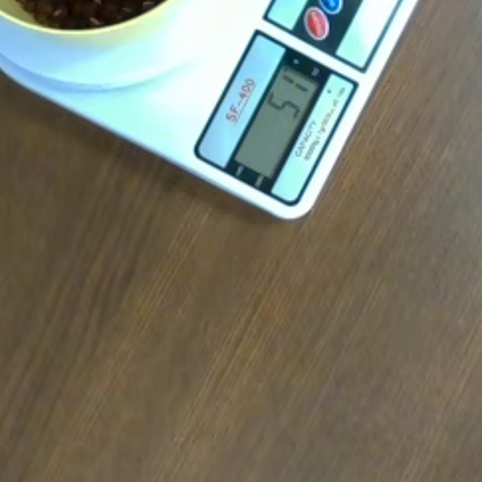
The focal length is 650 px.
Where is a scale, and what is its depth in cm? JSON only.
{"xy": [233, 92], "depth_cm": 30.6}
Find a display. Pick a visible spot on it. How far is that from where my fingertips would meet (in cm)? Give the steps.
Where the fingertips would meet: at (195, 461), depth ≈ 9.5 cm
Display: at (286, 104), depth ≈ 30.7 cm
Forward = object depth - fingertip depth = 30.7 - 9.5 = 21.2 cm
Right of the fingertips ≈ 4.1 cm
Down from the fingertips ≈ -9.5 cm
Straight-line distance = √(forward² + right² + down²) = √(21.2² + 4.1² + (-9.5)²) = 23.6 cm
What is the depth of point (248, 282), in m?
0.319
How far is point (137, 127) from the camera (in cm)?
30.6
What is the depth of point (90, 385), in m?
0.320
